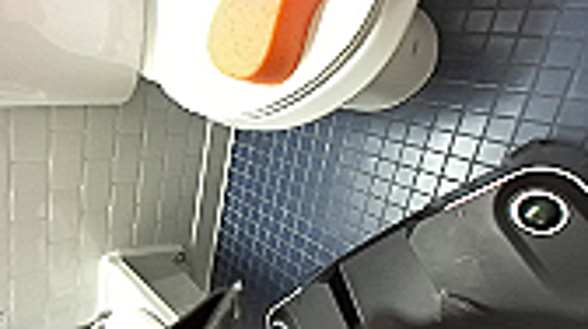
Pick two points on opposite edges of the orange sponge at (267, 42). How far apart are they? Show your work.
True size ≈ 12.2 cm
Edges: (208, 42), (302, 42)
Size in the image = 302 − 208 = 94 px
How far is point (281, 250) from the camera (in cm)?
102.3
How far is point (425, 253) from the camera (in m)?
0.46
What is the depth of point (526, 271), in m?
0.38
